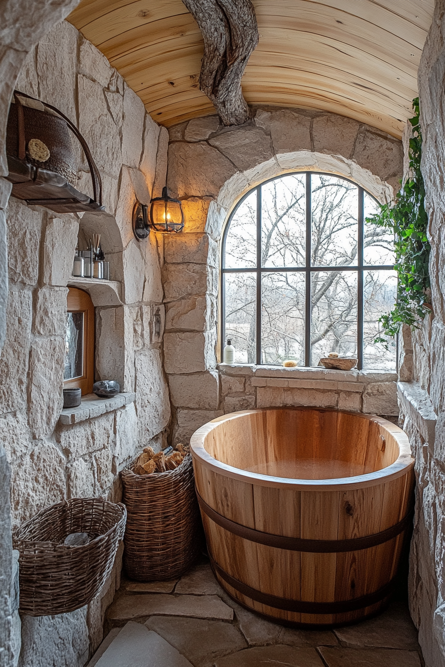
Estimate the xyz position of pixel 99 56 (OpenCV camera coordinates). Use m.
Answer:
(-0.57, -1.29, 2.00)

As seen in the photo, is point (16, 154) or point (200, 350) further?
point (200, 350)

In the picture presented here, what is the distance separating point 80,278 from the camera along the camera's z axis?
79.7 inches

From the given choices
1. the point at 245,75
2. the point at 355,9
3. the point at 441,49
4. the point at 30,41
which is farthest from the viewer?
the point at 245,75

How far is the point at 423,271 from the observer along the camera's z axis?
1.88 metres

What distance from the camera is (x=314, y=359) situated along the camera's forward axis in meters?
3.02

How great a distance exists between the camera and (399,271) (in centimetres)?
219

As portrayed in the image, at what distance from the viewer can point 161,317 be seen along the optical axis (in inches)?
112

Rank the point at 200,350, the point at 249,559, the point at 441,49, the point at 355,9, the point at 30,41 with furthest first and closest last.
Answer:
the point at 200,350 > the point at 249,559 > the point at 355,9 > the point at 441,49 > the point at 30,41

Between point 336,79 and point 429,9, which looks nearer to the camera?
point 429,9

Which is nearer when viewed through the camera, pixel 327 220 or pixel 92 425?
pixel 92 425

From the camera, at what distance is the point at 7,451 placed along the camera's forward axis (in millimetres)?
1518

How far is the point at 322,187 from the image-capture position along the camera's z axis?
3.00 m

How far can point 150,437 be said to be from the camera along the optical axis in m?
2.68

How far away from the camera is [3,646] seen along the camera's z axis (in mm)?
826

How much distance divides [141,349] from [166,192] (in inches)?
37.8

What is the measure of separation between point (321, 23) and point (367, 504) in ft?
6.37

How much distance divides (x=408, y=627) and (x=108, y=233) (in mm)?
2384

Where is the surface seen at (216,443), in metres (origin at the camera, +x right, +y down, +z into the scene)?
(-0.04, 0.66, 2.56)

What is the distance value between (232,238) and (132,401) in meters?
1.44

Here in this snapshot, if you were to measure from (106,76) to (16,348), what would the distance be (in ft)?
4.61

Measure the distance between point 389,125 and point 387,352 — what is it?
4.54ft

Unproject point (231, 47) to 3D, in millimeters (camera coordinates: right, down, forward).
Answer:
(38, -1260, 1896)
